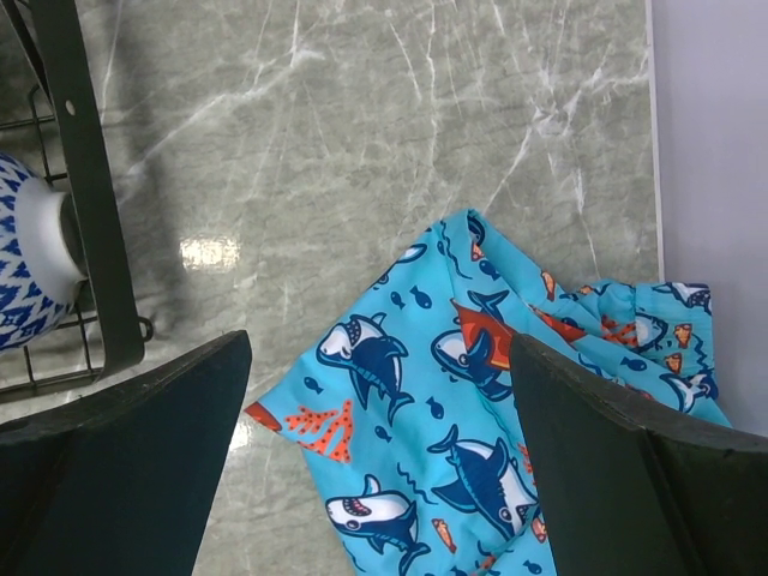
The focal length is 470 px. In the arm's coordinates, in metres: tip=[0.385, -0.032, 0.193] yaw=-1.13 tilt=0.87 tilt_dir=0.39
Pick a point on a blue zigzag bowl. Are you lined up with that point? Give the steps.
Blue zigzag bowl: pixel (41, 276)
Spot straight below the gripper: (372, 311)
Offset right in the image: about -0.166 m
Offset up in the image: about 0.022 m
Image right, in the arm's axes = (cos(yaw), sin(yaw)) = (cos(-1.13), sin(-1.13)) = (0.427, -0.904)
Image up, in the arm's axes = (-sin(yaw), cos(yaw)) = (0.904, 0.427)
Move = offset right * image right + offset up * image up = -0.166 * (0.427, -0.904) + 0.022 * (0.904, 0.427) = (-0.051, 0.159) m
New position = tip + move = (0.385, -0.032) + (-0.051, 0.159) = (0.334, 0.127) m
Distance to move = sqrt((-0.051)^2 + 0.159^2) = 0.167 m
Lined up (within 0.02 m)? 0.167 >= 0.02, so no
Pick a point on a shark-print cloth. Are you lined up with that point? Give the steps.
Shark-print cloth: pixel (399, 411)
Spot straight below the gripper: (372, 311)
Offset right in the image: about 0.018 m
Offset up in the image: about -0.067 m
Image right, in the arm's axes = (cos(yaw), sin(yaw)) = (cos(-1.13), sin(-1.13)) = (0.427, -0.904)
Image up, in the arm's axes = (-sin(yaw), cos(yaw)) = (0.904, 0.427)
Move = offset right * image right + offset up * image up = 0.018 * (0.427, -0.904) + (-0.067) * (0.904, 0.427) = (-0.053, -0.045) m
New position = tip + move = (0.385, -0.032) + (-0.053, -0.045) = (0.332, -0.077) m
Distance to move = sqrt((-0.053)^2 + (-0.045)^2) = 0.070 m
Lined up (within 0.02 m)? 0.070 >= 0.02, so no
